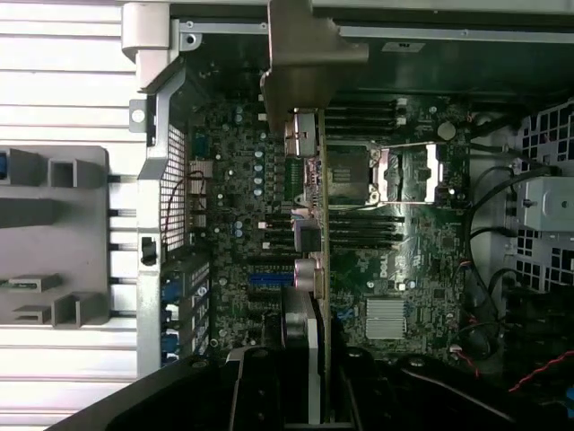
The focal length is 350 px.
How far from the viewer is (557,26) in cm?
23.9

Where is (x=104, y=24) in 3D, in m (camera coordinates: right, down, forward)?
(-0.208, -0.223, 0.399)

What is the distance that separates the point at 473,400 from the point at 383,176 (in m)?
0.314

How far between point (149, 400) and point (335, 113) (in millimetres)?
351

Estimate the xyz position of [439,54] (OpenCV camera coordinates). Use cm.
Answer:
(12.1, -13.0, 27.6)

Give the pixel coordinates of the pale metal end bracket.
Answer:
[308, 64]

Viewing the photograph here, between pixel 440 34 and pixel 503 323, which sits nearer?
pixel 440 34

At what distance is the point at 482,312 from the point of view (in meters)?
0.390

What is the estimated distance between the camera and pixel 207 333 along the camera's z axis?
1.275 feet

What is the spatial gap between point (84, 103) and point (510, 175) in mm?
492

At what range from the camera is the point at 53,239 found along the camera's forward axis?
0.405m

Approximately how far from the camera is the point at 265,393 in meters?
0.084

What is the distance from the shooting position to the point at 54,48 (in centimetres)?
40.1

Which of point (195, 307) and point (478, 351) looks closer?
point (195, 307)

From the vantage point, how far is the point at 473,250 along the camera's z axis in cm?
39.9

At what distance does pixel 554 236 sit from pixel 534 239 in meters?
0.028

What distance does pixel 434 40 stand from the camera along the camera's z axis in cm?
24.5

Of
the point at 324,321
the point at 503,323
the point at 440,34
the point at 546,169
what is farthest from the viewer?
the point at 503,323
